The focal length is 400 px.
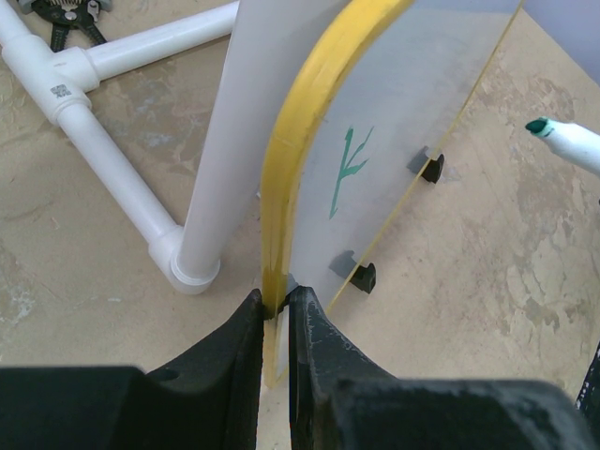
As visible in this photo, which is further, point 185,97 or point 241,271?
point 185,97

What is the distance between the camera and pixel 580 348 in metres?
0.42

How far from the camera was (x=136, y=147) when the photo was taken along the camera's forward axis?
1.113 ft

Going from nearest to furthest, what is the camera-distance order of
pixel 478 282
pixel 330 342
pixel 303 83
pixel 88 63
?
1. pixel 303 83
2. pixel 330 342
3. pixel 88 63
4. pixel 478 282

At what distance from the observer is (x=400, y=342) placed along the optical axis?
1.171 feet

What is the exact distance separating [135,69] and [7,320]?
22.9 cm

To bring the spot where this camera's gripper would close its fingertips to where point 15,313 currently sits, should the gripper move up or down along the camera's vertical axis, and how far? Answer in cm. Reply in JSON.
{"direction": "down", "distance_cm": 3.5}

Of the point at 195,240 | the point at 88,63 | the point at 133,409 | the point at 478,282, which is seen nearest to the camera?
the point at 133,409

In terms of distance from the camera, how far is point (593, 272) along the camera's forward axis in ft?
1.53

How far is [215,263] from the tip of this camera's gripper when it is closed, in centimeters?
12.3

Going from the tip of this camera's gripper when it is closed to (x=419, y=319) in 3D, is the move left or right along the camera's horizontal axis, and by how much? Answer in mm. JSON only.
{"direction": "right", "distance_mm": 117}

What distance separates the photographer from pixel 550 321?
1.379 ft

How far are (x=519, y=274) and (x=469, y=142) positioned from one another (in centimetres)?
16.1

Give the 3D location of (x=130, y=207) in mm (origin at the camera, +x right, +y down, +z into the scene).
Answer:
(-126, -13, 300)

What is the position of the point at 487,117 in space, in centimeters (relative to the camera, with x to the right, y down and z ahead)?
(23.2, -13.3, 49.4)

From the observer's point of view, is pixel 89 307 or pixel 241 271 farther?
pixel 241 271

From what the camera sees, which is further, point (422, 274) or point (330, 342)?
point (422, 274)

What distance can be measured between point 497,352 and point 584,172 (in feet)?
0.98

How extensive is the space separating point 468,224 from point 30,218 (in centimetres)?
40.1

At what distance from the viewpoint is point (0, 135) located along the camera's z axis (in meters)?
0.31

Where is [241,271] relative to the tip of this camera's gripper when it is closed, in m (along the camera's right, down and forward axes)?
(-0.042, 0.013, 0.185)

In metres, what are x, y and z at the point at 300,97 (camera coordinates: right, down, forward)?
(0.000, -0.022, 0.069)

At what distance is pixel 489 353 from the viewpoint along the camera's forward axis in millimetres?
383

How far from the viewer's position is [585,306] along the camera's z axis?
44.4 centimetres

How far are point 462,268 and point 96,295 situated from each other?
0.33 m

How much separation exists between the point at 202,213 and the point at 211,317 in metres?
0.15

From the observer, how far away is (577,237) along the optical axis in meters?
0.48
